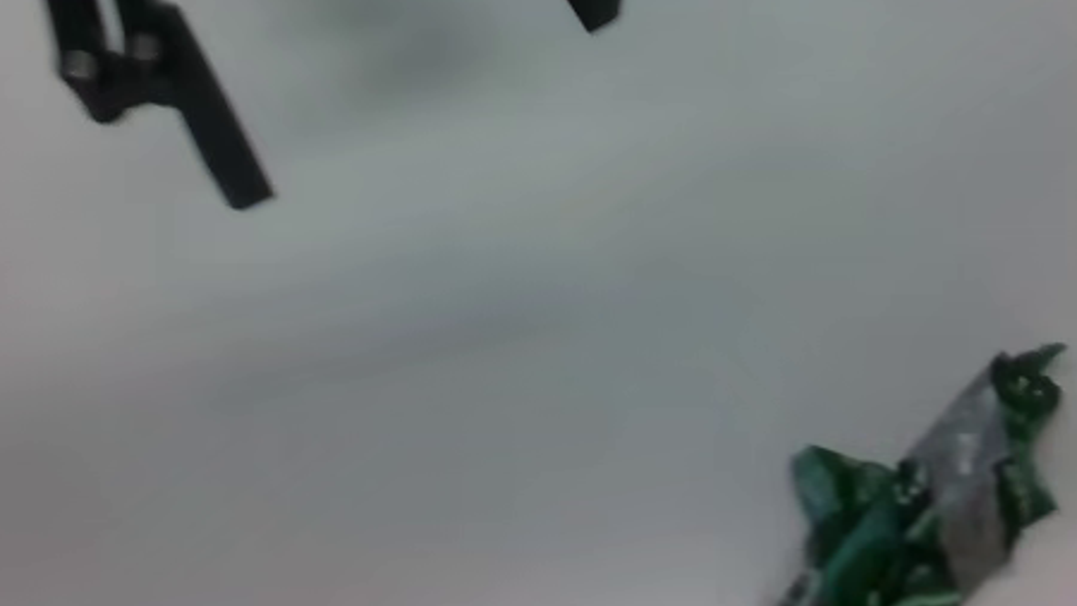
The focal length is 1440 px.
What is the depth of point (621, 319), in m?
0.309
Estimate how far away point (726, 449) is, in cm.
29.2
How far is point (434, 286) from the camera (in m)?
0.321
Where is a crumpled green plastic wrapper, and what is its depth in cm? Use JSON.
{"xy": [910, 535], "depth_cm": 25.9}
